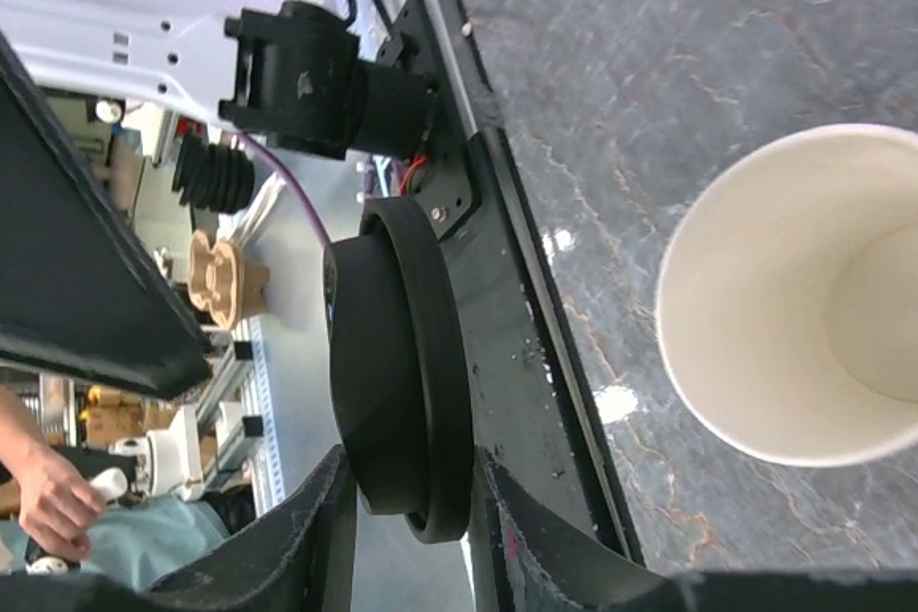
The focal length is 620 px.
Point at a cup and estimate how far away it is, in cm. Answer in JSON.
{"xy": [796, 281], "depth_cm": 23.1}
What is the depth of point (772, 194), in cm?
17.9
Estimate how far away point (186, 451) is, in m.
1.013
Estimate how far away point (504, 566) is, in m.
0.083
